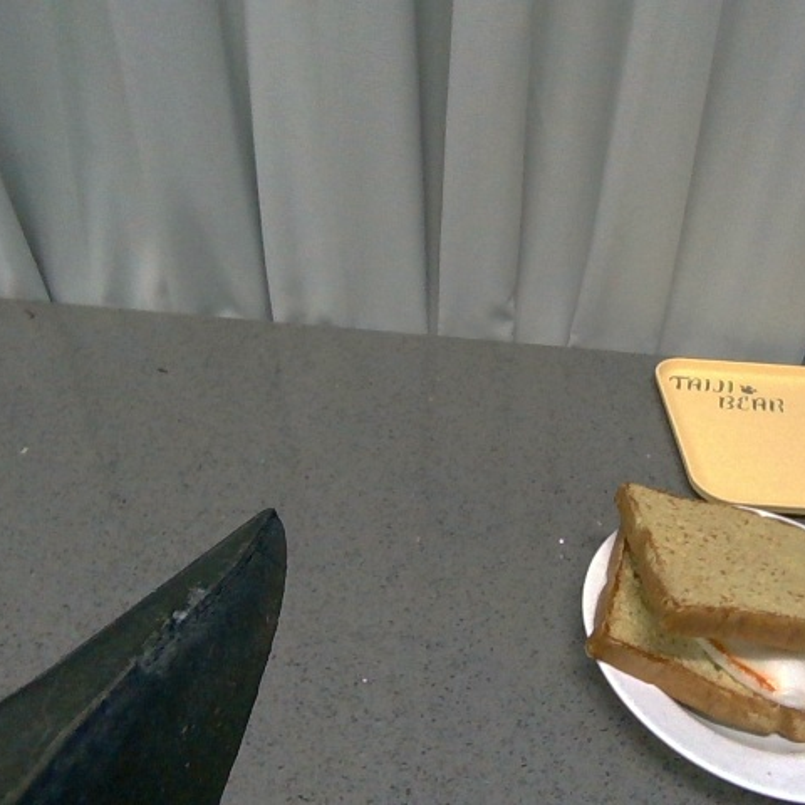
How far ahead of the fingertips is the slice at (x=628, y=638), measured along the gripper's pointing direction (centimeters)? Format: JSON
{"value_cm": 16.9}

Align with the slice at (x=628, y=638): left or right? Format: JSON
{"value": "right"}

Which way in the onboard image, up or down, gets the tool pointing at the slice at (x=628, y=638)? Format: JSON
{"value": "down"}

